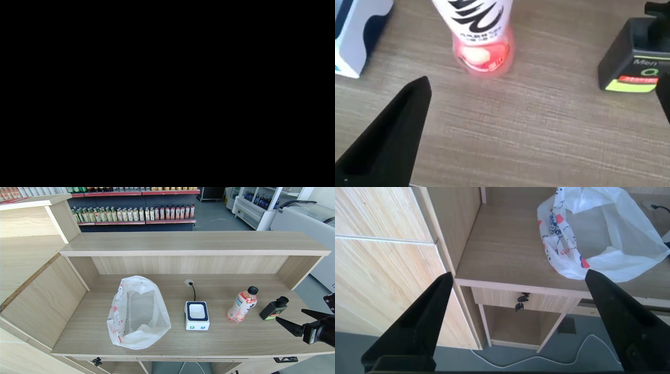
What's the z-distance of the surface at (x=600, y=117) from the camera?
Answer:
Roughly 35.1cm from the viewpoint.
The small black bottle @ (x=652, y=52) is it farther from camera than the surface at (x=615, y=7)?
Answer:
No
How far does the camera sit from the surface at (x=425, y=157)?
Answer:
33.5cm or so.
What's the range from the camera to the surface at (x=595, y=178)?
Answer:
Around 32.5cm.
